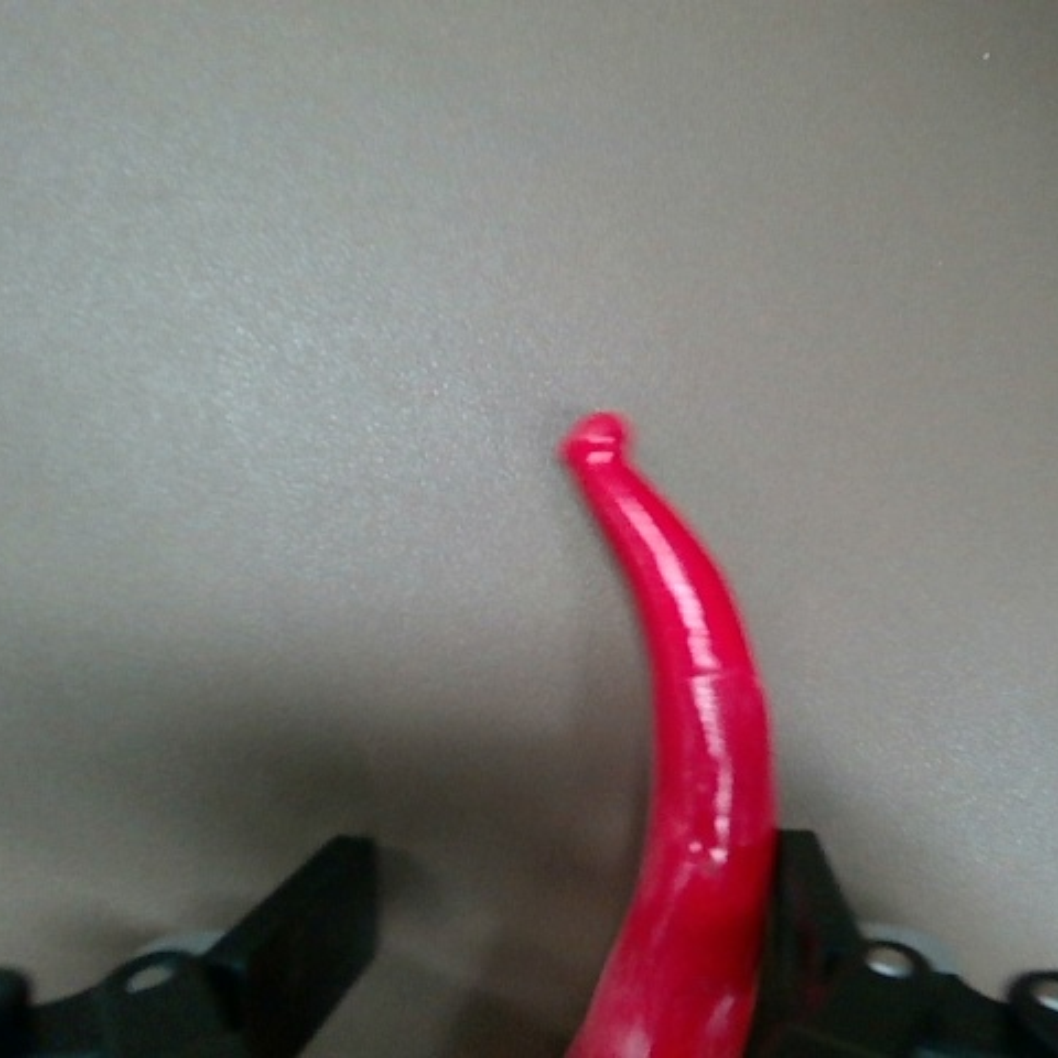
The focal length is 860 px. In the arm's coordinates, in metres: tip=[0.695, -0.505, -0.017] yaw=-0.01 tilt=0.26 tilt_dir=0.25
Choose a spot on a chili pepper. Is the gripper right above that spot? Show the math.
Chili pepper: pixel (673, 997)
Where the gripper would land: (574, 861)
Gap right in the picture ≈ 0.009 m
Gap up in the picture ≈ -0.011 m
Picture right, in the arm's axes = (cos(yaw), sin(yaw)) = (cos(-0.01), sin(-0.01)) = (1.000, -0.010)
Picture up, in the arm's axes = (-sin(yaw), cos(yaw)) = (0.010, 1.000)
Move = gap right * picture right + gap up * picture up = 0.009 * (1.000, -0.010) + (-0.011) * (0.010, 1.000) = (0.009, -0.011) m
Goal = tip + move = (0.695, -0.505) + (0.009, -0.011) = (0.704, -0.516) m
Distance to move = sqrt(0.009^2 + (-0.011)^2) = 0.014 m
Lined up (within 0.02 m)? 0.014 < 0.02, so yes
